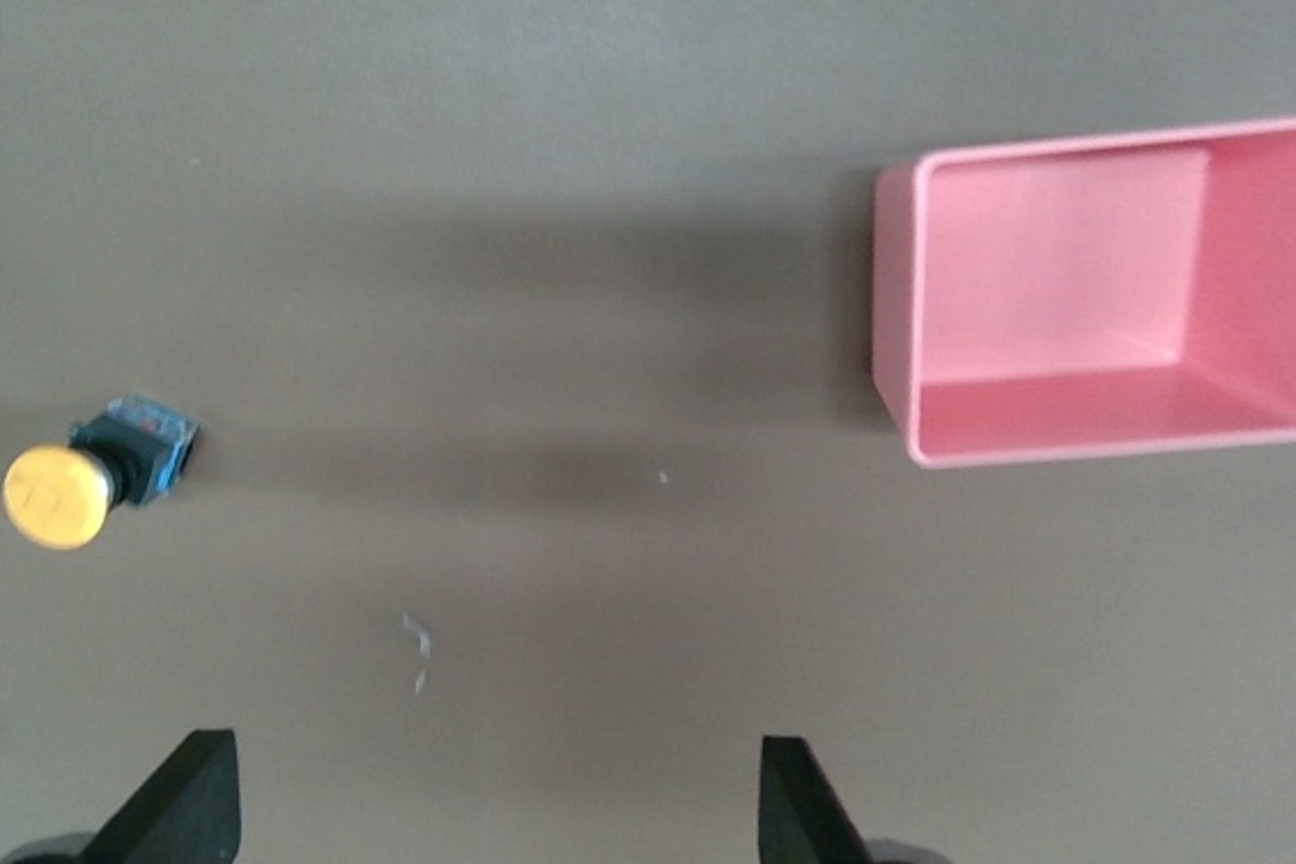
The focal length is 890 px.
the yellow button seen at (58, 488) - width: 4.0 cm
depth reading for the yellow button seen at (58, 488): 32.5 cm
